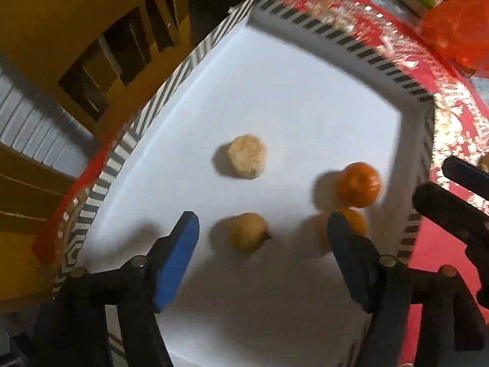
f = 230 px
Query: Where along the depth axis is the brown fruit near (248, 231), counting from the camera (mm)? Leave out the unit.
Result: 138
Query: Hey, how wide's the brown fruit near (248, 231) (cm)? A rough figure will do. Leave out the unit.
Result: 3
